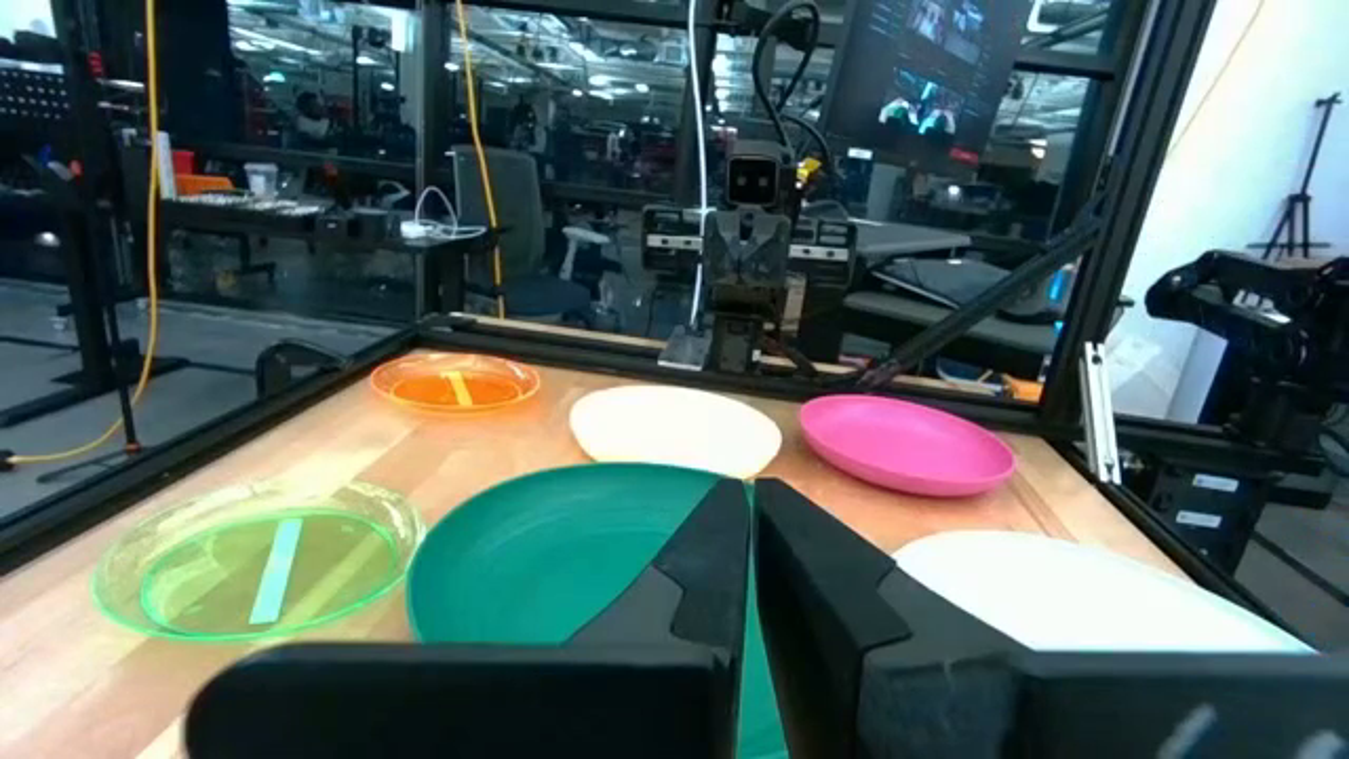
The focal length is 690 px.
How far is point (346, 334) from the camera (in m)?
3.340
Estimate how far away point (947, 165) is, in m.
1.229
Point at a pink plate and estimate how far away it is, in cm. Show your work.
Location: (907, 445)
Edge pixels: (803, 426), (1013, 468)
Span in pixels = √((1013 - 803)² + (468 - 426)²) = 214 px
True span ≈ 18.5 cm
Depth = focal length × true span / span in pixels = 690 × 18.5 / 214 = 59.6 cm
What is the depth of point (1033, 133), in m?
3.300
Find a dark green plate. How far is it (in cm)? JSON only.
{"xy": [544, 545], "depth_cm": 41.5}
